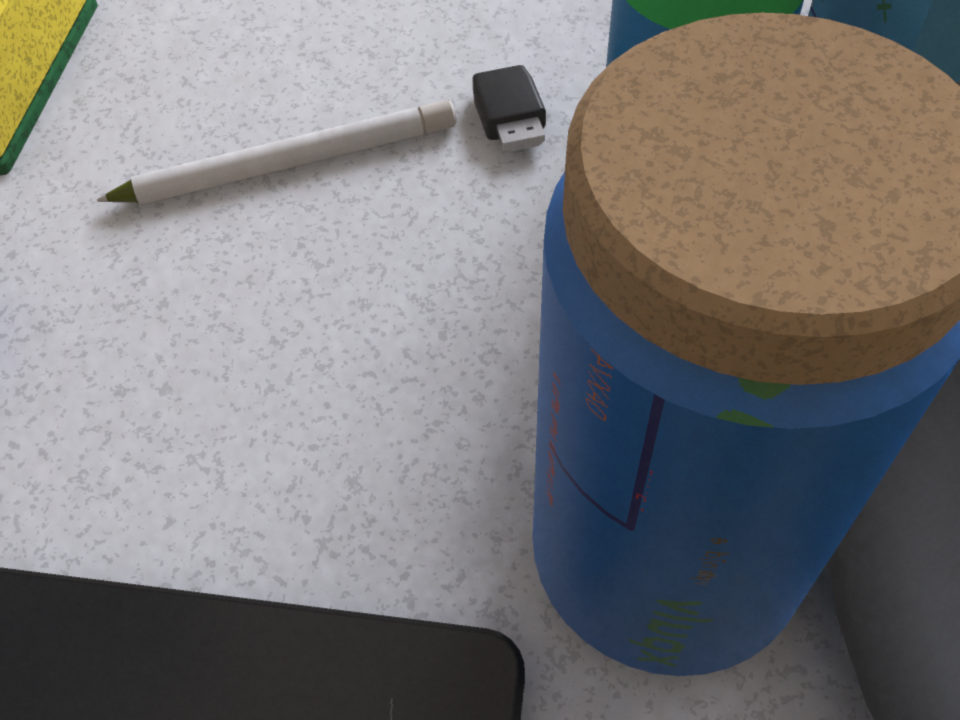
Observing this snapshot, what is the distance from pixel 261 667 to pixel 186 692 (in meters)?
0.017

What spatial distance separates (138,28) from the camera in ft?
1.231

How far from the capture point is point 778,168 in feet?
0.458

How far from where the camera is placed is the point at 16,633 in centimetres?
24.2

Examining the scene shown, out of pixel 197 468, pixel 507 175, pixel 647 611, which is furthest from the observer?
pixel 507 175

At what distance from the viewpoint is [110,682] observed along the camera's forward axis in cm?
23.5

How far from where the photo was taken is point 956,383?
26.7 centimetres

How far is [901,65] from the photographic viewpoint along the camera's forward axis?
15.0cm

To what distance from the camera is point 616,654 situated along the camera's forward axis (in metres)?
0.233

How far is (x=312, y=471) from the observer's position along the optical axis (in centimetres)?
27.2

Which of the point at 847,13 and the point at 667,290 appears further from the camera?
the point at 847,13

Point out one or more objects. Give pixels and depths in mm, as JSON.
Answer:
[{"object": "jar", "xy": [736, 325], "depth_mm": 128}, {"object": "pen", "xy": [283, 154], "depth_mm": 327}]

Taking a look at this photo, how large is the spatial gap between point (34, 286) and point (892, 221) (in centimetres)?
25.7

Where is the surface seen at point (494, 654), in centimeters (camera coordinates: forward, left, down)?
(23.6, -0.3, 6.7)

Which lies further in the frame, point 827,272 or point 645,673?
point 645,673

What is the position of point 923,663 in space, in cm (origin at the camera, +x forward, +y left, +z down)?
(22.7, -9.8, 6.7)

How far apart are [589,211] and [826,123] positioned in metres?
0.037

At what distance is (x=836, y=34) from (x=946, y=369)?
0.173 feet
